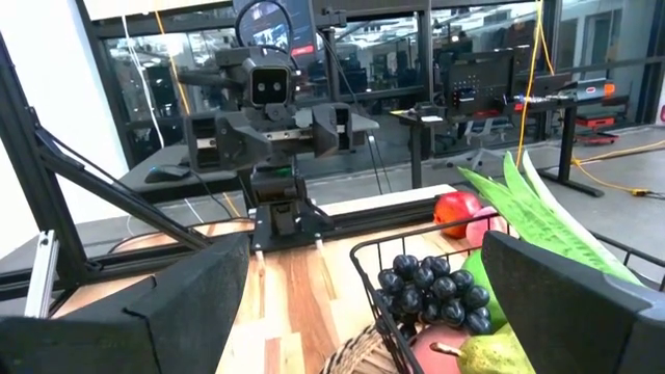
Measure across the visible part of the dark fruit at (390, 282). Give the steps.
Actual size ≈ 2.9 cm
Edges: (380, 272), (399, 291)
Apparent size = √((399 − 380)² + (291 − 272)²) = 27 px
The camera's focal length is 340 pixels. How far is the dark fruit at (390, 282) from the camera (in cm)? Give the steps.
Distance = focal length × actual size / apparent size = 340 × 2.9 / 27 = 36.5 cm
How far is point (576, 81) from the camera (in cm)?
240.6
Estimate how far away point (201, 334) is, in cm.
7.6
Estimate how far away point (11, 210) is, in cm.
252.4
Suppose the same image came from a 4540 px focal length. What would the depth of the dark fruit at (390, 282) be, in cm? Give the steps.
Distance = focal length × actual size / apparent size = 4540 × 2.9 / 27 = 487.6 cm
